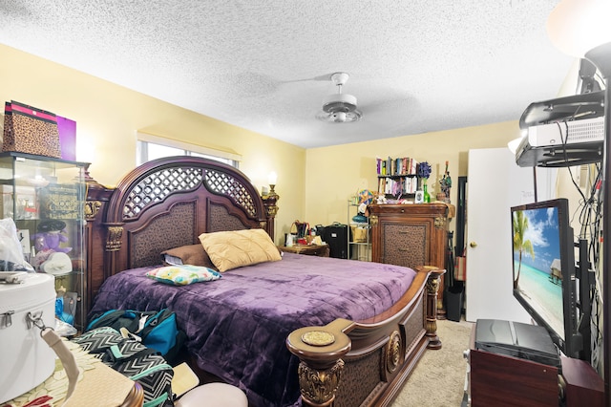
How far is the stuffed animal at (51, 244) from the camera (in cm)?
190.9
